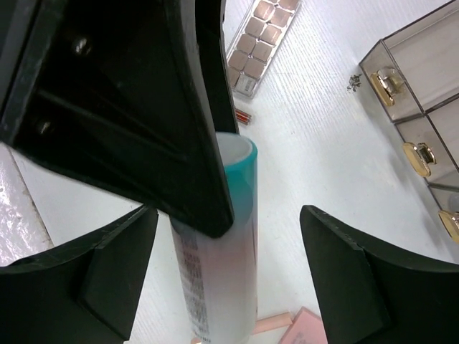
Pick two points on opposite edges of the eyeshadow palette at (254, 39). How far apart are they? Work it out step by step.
Real span ≈ 5.0 cm
Opposite edges: (238, 31), (276, 50)
Span in the image = √((276 − 238)² + (50 − 31)²) = 42 px
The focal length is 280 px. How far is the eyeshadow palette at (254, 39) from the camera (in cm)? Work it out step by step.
Depth = focal length × real span / span in the image = 280 × 5.0 / 42 = 33.3 cm
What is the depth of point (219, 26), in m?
0.13
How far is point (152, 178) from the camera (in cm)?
10.3
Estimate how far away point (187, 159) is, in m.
0.10
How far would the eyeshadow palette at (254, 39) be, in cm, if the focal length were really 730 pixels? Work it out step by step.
Depth = focal length × real span / span in the image = 730 × 5.0 / 42 = 86.9 cm
